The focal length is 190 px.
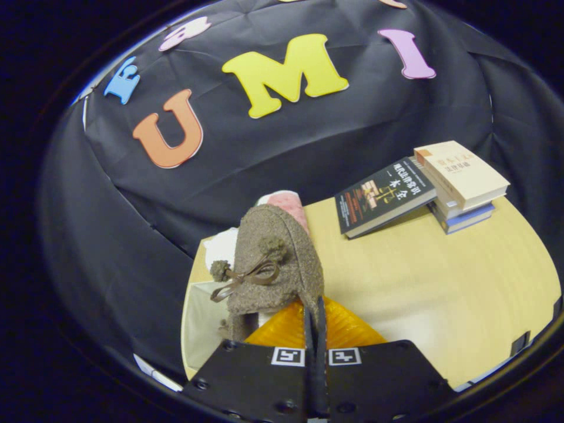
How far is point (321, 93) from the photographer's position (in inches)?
19.33

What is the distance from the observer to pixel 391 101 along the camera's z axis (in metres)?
0.466

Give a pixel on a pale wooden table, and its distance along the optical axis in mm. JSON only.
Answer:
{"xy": [446, 281], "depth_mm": 256}

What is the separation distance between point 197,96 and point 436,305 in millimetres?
962

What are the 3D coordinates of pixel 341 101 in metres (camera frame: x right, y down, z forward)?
(0.171, -0.419, 0.502)

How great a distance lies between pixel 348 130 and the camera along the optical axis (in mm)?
567

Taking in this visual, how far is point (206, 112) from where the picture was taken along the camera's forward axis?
54.2cm

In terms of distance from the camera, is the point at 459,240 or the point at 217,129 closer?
the point at 459,240

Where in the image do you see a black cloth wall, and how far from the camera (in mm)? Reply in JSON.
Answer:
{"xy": [316, 146], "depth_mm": 618}

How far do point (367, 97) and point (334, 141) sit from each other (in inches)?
8.76

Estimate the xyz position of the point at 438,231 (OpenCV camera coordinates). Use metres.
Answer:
(0.389, 0.057, 0.354)

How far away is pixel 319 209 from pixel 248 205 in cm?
31.1

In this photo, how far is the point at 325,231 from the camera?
544 mm

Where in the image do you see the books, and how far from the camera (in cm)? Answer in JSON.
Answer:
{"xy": [457, 177], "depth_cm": 29.6}

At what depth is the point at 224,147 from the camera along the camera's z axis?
63.1cm

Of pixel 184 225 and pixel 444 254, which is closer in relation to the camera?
pixel 444 254

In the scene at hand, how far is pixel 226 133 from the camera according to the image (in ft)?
1.958

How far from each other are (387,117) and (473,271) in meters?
0.617

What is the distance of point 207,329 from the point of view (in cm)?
33.8

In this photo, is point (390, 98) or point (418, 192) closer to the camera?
point (418, 192)
